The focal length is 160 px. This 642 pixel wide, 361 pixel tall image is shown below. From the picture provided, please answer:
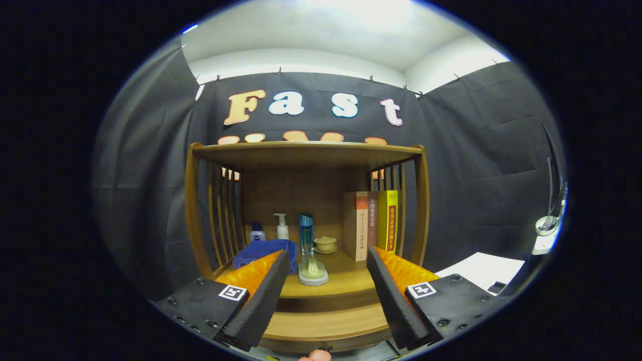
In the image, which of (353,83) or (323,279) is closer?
(323,279)

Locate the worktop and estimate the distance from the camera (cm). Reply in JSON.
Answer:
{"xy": [346, 288], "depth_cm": 35.1}

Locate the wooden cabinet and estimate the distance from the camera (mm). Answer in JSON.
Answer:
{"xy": [306, 200], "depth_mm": 692}

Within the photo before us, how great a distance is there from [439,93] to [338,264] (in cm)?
208.0

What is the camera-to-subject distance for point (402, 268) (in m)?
0.10

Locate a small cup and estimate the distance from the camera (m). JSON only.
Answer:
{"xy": [325, 244], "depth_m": 0.594}

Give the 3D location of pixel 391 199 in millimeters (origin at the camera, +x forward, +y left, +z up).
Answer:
(487, -208, -44)

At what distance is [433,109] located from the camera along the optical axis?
1347 mm

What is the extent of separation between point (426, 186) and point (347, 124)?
928 millimetres

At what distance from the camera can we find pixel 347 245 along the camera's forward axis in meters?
0.62

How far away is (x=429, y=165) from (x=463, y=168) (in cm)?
35.9

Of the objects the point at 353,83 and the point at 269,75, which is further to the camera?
the point at 353,83

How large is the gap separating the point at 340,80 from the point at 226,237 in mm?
1636

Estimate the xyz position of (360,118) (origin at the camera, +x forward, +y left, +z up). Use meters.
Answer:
(1.160, -0.270, 0.618)

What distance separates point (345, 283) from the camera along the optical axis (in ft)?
1.25

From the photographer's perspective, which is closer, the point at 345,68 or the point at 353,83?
the point at 353,83

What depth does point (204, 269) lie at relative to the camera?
0.908 feet

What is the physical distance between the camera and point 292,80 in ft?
3.76

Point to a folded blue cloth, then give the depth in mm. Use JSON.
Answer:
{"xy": [263, 249], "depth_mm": 470}

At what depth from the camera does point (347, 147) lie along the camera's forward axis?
1.199 ft

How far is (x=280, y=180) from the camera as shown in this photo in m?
0.68
